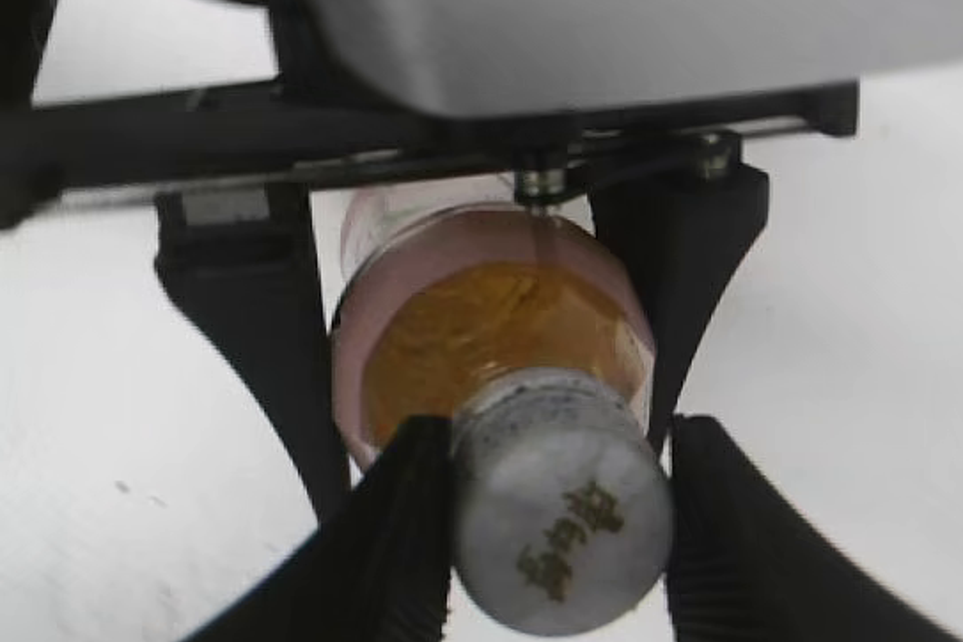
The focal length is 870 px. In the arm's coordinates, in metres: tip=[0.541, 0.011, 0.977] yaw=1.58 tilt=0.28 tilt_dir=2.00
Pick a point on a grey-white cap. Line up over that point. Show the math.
Grey-white cap: at (559, 524)
Where the gripper would land: (563, 487)
Error right in the picture ≈ -0.006 m
Error up in the picture ≈ 0.006 m (measured in the arm's xy plane; from this camera angle, the point appears below the landing spot)
Picture right, in the arm's axes = (cos(yaw), sin(yaw)) = (cos(1.58), sin(1.58)) = (-0.009, 1.000)
Picture up, in the arm's axes = (-sin(yaw), cos(yaw)) = (-1.000, -0.009)
Move = error right × picture right + error up × picture up = -0.006 × (-0.009, 1.000) + 0.006 × (-1.000, -0.009) = (-0.006, -0.006) m
New position = tip + move = (0.541, 0.011) + (-0.006, -0.006) = (0.535, 0.005) m
Distance to move = √((-0.006)² + (-0.006)²) = 0.008 m
Lined up before moving (within 0.02 m)? 0.008 < 0.02, so yes
